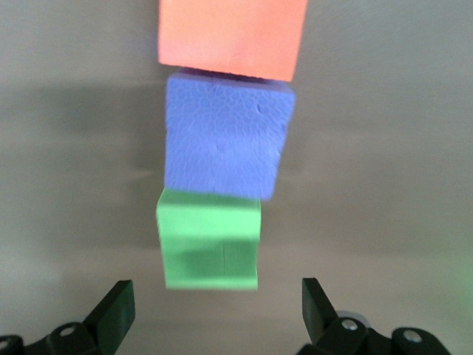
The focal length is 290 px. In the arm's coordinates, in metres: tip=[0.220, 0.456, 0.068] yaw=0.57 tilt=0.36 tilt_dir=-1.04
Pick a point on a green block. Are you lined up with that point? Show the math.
Green block: pixel (209, 232)
Going straight down, the gripper lands at: (219, 278)
Gap right in the picture ~ -0.004 m
Gap up in the picture ~ 0.032 m
Picture right, in the arm's axes = (cos(yaw), sin(yaw)) = (cos(0.57), sin(0.57)) = (0.842, 0.540)
Picture up, in the arm's axes = (-sin(yaw), cos(yaw)) = (-0.540, 0.842)
Move = gap right * picture right + gap up * picture up = -0.004 * (0.842, 0.540) + 0.032 * (-0.540, 0.842) = (-0.021, 0.025) m
Goal = tip + move = (0.220, 0.456) + (-0.021, 0.025) = (0.199, 0.481) m
Distance to move = sqrt((-0.021)**2 + 0.025**2) = 0.033 m
Lined up (within 0.02 m)? 0.033 >= 0.02, so no
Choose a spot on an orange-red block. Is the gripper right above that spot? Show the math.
Orange-red block: pixel (242, 37)
Going straight down, the gripper lands at: (219, 278)
Gap right in the picture ~ 0.014 m
Gap up in the picture ~ 0.127 m
Picture right, in the arm's axes = (cos(yaw), sin(yaw)) = (cos(0.57), sin(0.57)) = (0.842, 0.540)
Picture up, in the arm's axes = (-sin(yaw), cos(yaw)) = (-0.540, 0.842)
Move = gap right * picture right + gap up * picture up = 0.014 * (0.842, 0.540) + 0.127 * (-0.540, 0.842) = (-0.057, 0.114) m
Goal = tip + move = (0.220, 0.456) + (-0.057, 0.114) = (0.163, 0.570) m
Distance to move = sqrt((-0.057)**2 + 0.114**2) = 0.127 m
Lined up (within 0.02 m)? 0.127 >= 0.02, so no
